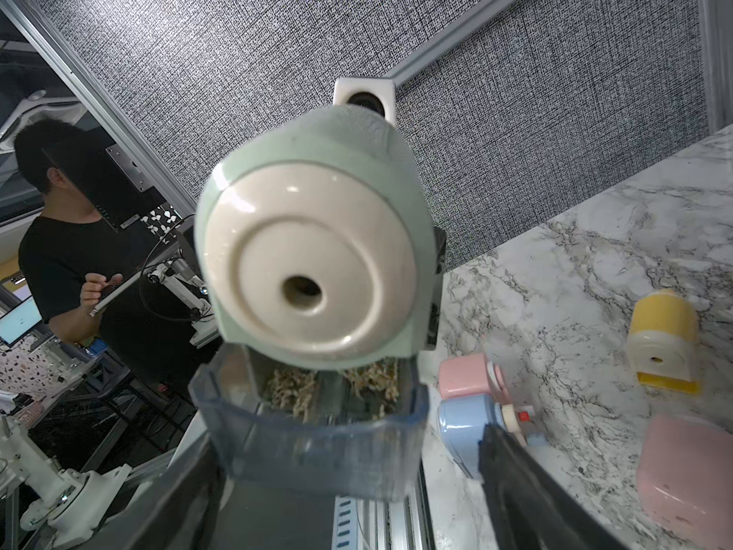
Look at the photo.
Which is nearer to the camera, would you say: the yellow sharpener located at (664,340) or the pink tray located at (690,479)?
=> pink tray
